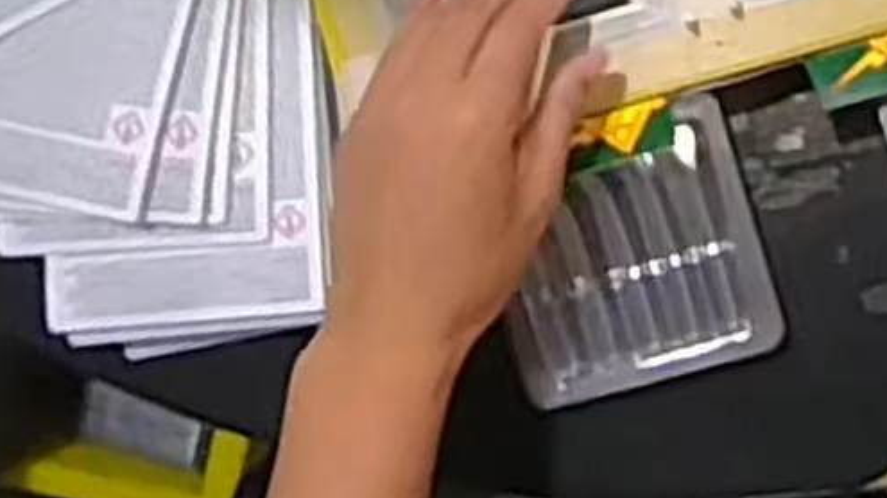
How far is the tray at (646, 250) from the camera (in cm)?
55.0
